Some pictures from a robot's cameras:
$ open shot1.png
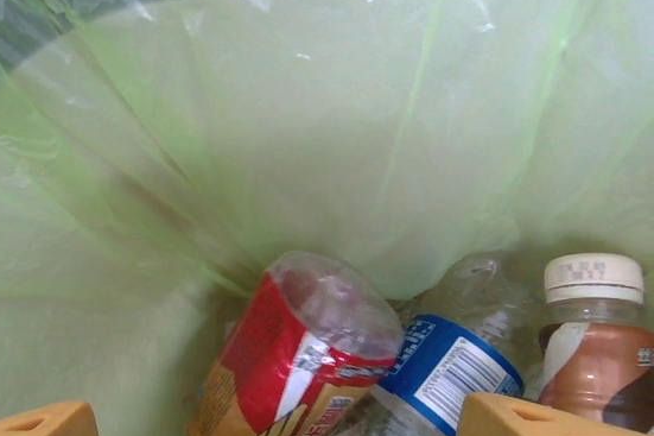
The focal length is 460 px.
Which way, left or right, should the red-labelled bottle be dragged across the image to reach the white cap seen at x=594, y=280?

Right.

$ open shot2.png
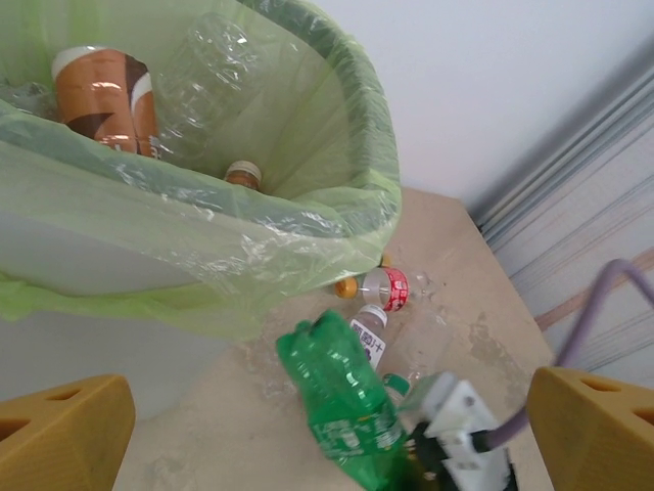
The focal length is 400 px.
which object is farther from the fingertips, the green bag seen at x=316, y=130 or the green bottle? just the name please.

The green bag.

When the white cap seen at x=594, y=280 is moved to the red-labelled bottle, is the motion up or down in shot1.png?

Down.

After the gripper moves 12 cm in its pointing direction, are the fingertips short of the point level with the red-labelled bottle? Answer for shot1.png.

No.

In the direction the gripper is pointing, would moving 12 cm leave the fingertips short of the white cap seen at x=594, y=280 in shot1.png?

No.

